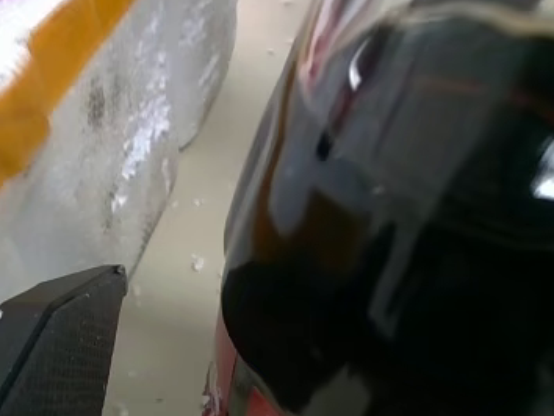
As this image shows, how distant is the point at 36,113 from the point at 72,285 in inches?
1.35

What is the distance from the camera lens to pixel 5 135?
3.74 inches

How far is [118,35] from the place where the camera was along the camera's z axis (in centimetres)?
13.0

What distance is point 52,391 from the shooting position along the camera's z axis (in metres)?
0.071

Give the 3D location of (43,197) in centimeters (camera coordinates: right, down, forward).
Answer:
(-4.2, -0.2, 11.0)

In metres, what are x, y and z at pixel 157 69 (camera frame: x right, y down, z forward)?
(-0.031, -0.035, 0.160)

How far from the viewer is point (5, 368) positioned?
65 millimetres

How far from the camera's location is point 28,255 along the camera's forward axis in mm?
108

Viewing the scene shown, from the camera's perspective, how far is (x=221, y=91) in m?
0.238

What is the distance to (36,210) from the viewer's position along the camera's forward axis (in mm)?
109

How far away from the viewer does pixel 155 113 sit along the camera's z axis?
0.555 feet

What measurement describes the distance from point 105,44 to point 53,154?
2.8 centimetres

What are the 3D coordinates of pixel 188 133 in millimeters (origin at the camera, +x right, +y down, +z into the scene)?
(-30, -25, 210)

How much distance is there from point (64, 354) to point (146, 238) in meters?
0.112

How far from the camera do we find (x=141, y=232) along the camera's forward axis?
0.596 ft

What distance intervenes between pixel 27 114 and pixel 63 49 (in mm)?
16
